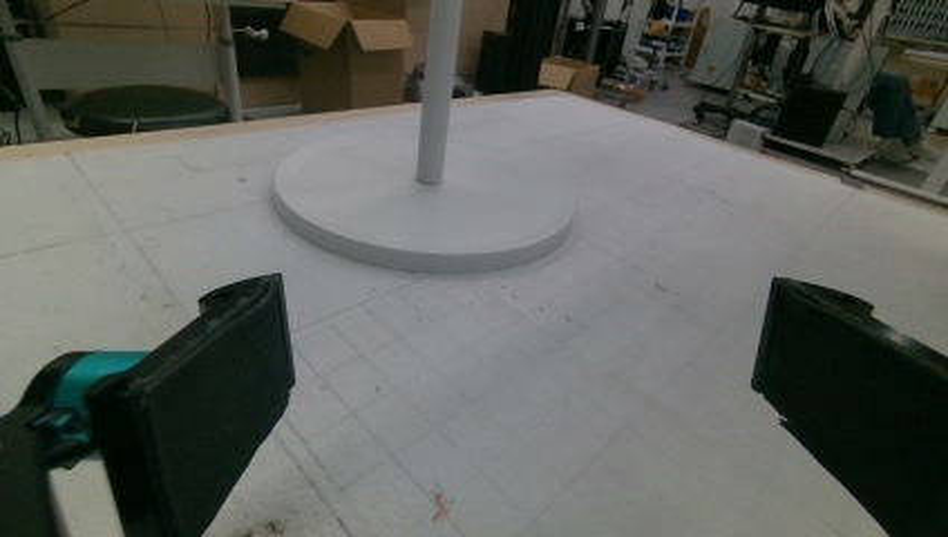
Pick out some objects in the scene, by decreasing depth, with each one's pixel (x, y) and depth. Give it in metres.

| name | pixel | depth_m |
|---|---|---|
| cardboard box | [700, 27] | 3.543 |
| cardboard box | [557, 72] | 2.521 |
| cardboard box | [264, 90] | 2.415 |
| cardboard box | [352, 52] | 2.065 |
| office chair | [101, 61] | 1.657 |
| black round stool | [135, 108] | 1.026 |
| white round stand | [363, 200] | 0.309 |

